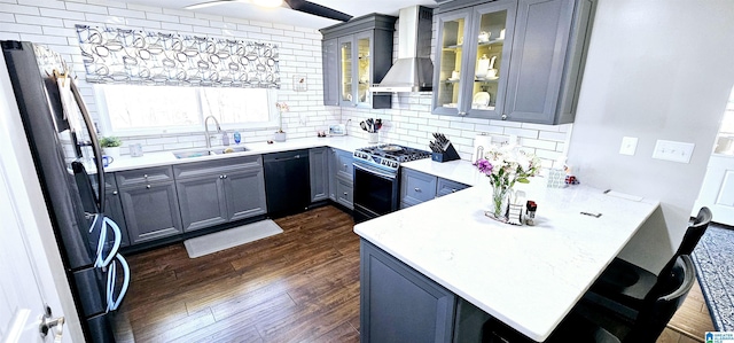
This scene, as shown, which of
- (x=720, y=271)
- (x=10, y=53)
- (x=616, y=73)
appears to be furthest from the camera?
(x=720, y=271)

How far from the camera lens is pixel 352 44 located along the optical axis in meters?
3.59

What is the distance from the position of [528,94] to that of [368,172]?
165 cm

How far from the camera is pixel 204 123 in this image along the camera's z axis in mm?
3465

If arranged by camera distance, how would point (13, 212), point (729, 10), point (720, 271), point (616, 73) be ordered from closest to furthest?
point (13, 212), point (729, 10), point (616, 73), point (720, 271)

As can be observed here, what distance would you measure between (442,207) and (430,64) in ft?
6.05

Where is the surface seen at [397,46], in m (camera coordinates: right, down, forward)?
(0.35, -1.45, 3.46)

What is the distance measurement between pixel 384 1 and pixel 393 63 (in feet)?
2.34

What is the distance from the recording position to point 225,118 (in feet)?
11.9

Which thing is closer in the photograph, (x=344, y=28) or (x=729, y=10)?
(x=729, y=10)

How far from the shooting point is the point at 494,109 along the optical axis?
2.42 m

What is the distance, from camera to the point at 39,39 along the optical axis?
252cm

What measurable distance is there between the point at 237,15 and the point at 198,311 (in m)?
2.94

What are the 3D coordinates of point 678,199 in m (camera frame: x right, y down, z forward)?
(1.99, 0.18, 1.91)

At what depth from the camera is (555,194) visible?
206cm

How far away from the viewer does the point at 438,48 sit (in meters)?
2.71

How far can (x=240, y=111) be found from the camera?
374 centimetres

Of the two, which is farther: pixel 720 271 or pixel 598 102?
pixel 720 271

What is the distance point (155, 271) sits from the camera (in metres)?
2.61

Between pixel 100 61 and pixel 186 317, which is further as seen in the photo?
pixel 100 61

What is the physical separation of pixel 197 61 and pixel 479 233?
331 centimetres

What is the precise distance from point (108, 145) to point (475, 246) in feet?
10.7

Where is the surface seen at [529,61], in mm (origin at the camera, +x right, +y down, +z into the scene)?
(1179, -800, 2172)
